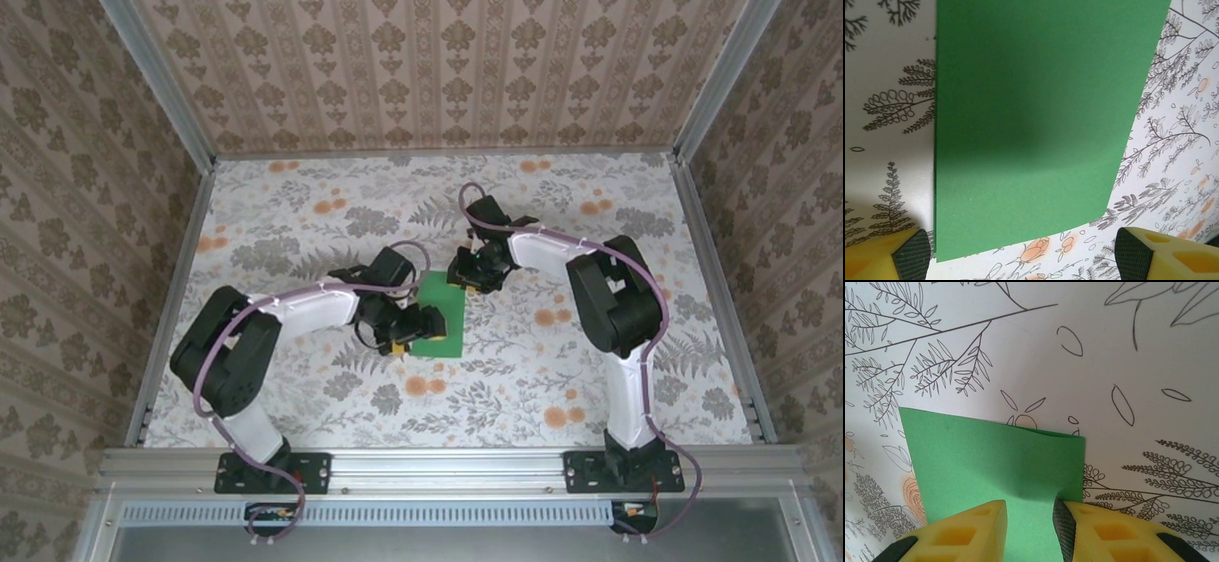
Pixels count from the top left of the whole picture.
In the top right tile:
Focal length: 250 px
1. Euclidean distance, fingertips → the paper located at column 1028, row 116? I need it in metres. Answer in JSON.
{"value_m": 0.047}
